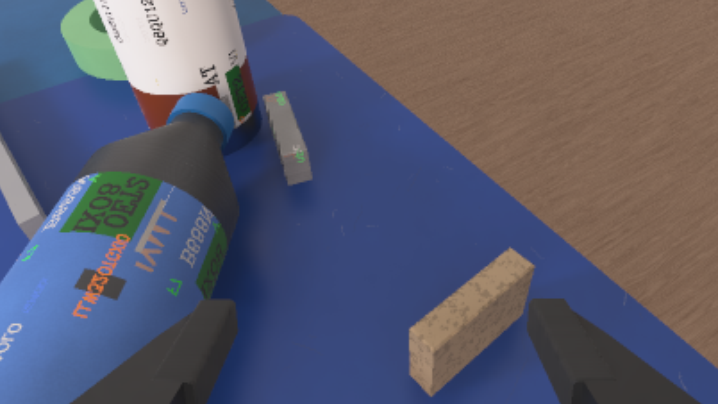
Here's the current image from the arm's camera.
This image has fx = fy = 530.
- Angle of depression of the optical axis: 46 degrees
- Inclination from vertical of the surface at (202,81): 0 degrees
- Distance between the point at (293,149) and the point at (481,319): 129 millimetres
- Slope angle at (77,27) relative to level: 0 degrees
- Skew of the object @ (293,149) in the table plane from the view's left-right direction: 73 degrees
